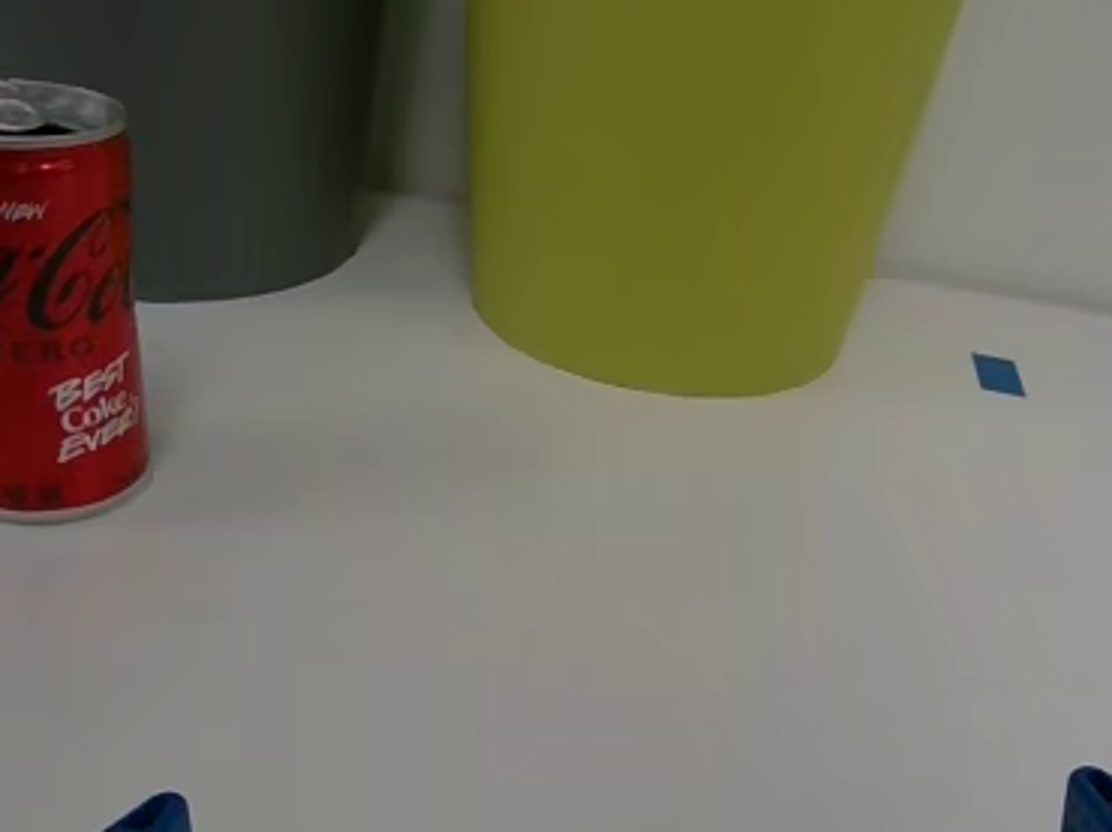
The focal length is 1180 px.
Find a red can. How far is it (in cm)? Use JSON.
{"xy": [19, 226], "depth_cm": 27.1}
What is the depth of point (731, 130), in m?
0.39
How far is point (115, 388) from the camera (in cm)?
30.7
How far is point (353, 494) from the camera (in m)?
0.35
